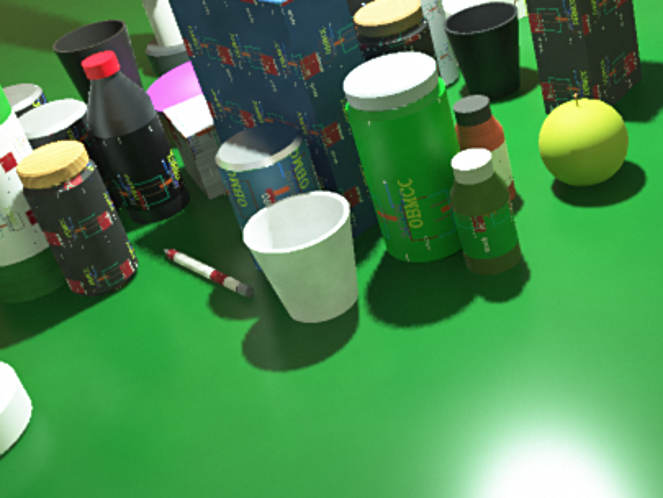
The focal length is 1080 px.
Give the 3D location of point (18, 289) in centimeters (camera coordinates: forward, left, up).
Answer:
(98.5, 27.7, -3.6)

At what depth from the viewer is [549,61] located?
986 mm

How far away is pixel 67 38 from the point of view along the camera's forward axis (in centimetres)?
124.4

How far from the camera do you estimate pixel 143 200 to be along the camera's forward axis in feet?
3.416

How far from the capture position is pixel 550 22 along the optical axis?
0.960 m

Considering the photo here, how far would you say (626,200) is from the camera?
0.863 metres

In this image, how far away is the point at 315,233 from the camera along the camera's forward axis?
86.8 cm

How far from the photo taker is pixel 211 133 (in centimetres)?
103.5

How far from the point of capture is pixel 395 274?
866 millimetres

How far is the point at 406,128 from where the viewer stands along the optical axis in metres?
0.796
